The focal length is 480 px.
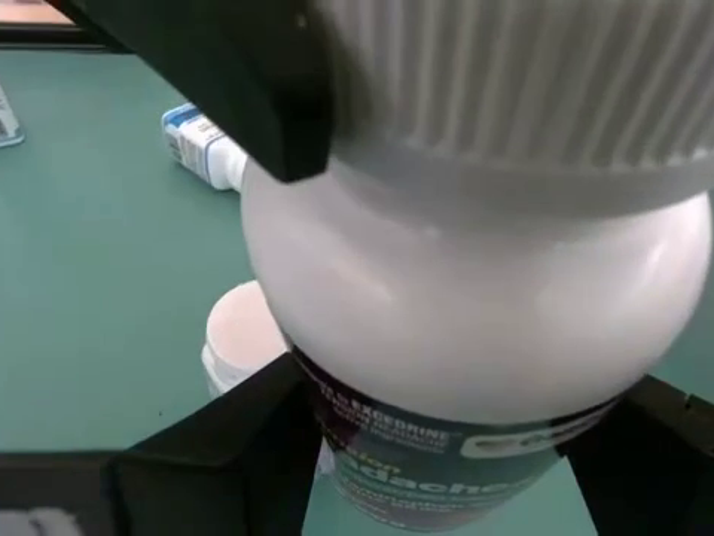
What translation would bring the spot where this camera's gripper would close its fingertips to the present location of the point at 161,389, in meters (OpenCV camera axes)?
(-0.107, 0.037, 0.117)

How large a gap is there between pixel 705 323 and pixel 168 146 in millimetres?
383

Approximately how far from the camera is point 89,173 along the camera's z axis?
0.33 m

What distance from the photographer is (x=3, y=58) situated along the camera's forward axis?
435mm

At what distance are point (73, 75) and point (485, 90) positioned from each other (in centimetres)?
48.8

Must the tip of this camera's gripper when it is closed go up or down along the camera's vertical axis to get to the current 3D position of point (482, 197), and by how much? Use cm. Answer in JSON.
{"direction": "up", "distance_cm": 2.5}

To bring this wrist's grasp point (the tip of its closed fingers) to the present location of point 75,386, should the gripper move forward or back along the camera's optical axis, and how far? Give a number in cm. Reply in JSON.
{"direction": "forward", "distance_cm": 11.6}

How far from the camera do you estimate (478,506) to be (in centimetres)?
9.3

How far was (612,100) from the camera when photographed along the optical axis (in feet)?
0.11

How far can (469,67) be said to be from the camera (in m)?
0.03

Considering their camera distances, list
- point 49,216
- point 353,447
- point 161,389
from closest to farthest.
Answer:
point 353,447 → point 161,389 → point 49,216

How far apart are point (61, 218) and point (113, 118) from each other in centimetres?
11.9

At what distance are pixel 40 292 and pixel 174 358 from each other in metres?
0.09

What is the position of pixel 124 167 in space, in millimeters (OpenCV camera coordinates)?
(-160, -69, 341)

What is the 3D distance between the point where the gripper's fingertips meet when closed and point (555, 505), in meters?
0.14

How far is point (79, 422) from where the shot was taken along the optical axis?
21.2 cm

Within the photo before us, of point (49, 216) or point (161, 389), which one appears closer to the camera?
point (161, 389)

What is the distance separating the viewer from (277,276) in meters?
0.06

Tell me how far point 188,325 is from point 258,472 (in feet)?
0.66

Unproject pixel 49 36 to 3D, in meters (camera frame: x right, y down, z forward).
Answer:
(-0.278, -0.210, 0.451)

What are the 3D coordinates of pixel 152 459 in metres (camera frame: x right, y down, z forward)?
(-0.018, 0.017, 0.043)

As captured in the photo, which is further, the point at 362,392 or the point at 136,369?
the point at 136,369

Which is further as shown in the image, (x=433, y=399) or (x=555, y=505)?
(x=555, y=505)

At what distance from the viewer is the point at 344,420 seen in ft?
0.24

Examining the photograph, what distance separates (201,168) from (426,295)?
0.30 meters

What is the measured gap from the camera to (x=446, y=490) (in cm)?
8.1

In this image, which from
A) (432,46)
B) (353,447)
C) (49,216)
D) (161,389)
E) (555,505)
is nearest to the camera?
(432,46)
